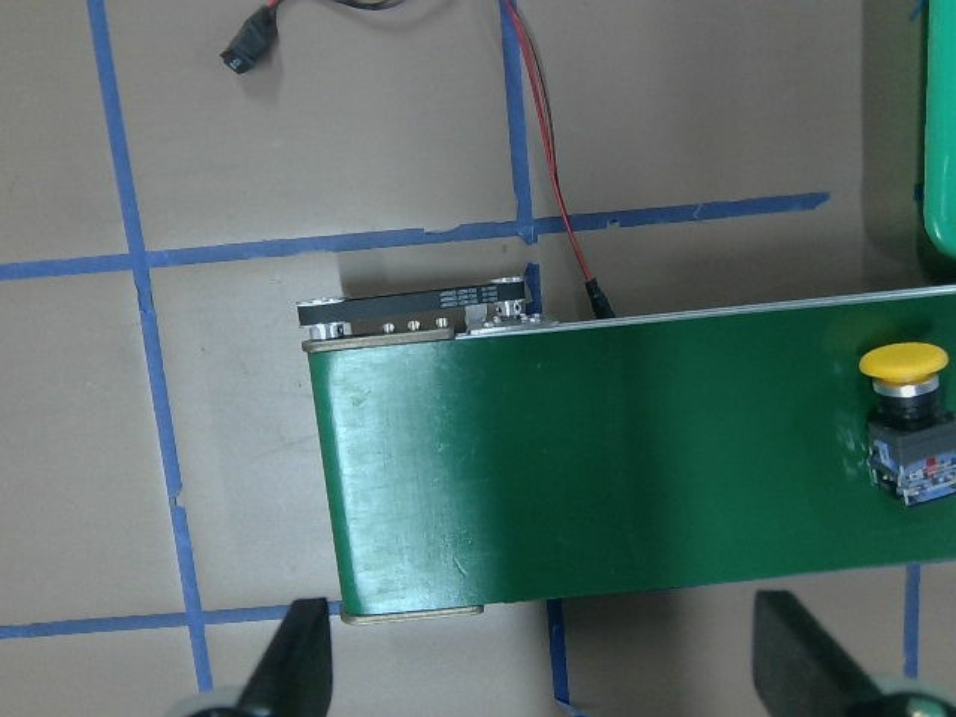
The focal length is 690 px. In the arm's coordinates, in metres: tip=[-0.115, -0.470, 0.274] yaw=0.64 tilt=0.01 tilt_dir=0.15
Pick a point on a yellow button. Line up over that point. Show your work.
Yellow button: at (898, 362)
Spot straight below the gripper: (503, 423)
Offset right in the image ≈ 0.201 m
Offset up in the image ≈ 0.030 m
Image right, in the arm's axes = (cos(yaw), sin(yaw)) = (cos(0.64), sin(0.64)) = (0.802, 0.597)
Image up, in the arm's axes = (-sin(yaw), cos(yaw)) = (-0.597, 0.802)
Move = offset right × image right + offset up × image up = 0.201 × (0.802, 0.597) + 0.030 × (-0.597, 0.802) = (0.143, 0.144) m
Goal = tip + move = (-0.115, -0.470) + (0.143, 0.144) = (0.028, -0.326) m
Length of the move = √(0.143² + 0.144²) = 0.203 m
Lined up before moving (within 0.02 m)? 0.203 ≥ 0.02, so no
